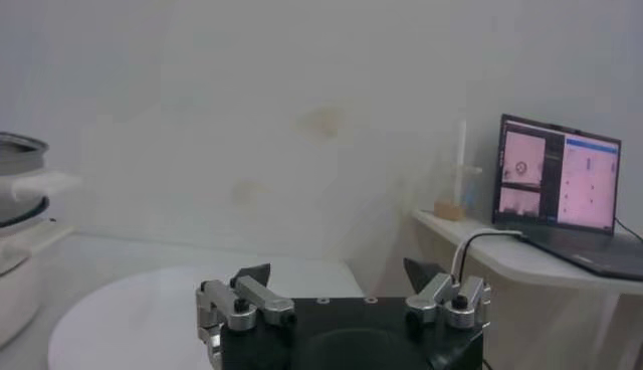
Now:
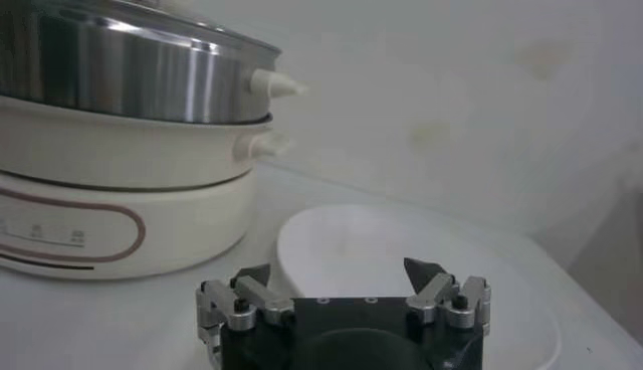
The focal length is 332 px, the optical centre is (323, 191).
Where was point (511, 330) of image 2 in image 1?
hidden
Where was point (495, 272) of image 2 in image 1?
hidden
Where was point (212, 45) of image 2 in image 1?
out of view
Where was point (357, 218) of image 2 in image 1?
[167, 281]
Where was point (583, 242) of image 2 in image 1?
[384, 260]
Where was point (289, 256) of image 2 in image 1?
[68, 341]
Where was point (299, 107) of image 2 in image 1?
[117, 175]
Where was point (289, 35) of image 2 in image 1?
[97, 109]
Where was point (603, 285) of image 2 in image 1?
[405, 290]
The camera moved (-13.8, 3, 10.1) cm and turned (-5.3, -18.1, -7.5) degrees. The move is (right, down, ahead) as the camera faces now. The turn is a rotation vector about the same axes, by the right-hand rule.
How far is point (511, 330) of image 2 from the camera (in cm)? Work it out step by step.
Same point in image 1: hidden, so can't triangulate
Estimated depth ≈ 34.3 cm
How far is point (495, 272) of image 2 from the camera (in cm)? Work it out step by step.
Same point in image 1: hidden, so can't triangulate
Estimated depth ≈ 44.3 cm
